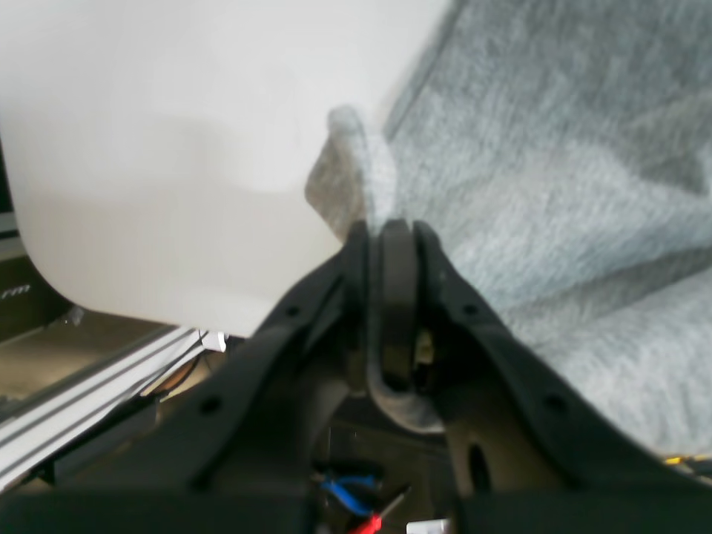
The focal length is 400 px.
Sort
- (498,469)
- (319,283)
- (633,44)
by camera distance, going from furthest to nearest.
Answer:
(633,44)
(319,283)
(498,469)

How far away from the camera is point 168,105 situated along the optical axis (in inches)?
8.62

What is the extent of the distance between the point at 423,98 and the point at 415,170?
31 mm

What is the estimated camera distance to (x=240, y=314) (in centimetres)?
23.6

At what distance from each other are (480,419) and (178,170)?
0.690 ft

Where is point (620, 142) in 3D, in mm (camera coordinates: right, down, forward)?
(104, -49, 150)

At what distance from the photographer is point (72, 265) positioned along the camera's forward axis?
27.9 centimetres

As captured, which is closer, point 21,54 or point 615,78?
point 615,78

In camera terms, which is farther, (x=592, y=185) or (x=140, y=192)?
(x=140, y=192)

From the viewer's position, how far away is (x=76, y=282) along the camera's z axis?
0.926 feet

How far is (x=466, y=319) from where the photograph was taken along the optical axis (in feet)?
0.26

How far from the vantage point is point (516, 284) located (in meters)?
0.15

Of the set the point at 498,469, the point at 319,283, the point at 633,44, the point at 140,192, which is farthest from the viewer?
the point at 140,192

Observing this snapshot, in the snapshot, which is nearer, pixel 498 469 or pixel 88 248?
pixel 498 469

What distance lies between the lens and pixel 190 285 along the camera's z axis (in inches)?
9.66

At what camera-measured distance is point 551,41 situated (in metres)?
0.15

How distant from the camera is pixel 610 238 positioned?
14.4 cm

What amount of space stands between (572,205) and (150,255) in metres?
0.23

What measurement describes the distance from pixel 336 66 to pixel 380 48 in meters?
0.02

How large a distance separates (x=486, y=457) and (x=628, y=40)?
156 mm

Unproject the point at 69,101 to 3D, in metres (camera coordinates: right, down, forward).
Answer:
(-0.165, -0.096, 0.246)

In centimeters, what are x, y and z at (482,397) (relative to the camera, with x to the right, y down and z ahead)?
(2.3, 2.4, 7.2)

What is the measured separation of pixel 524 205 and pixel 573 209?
0.72 inches
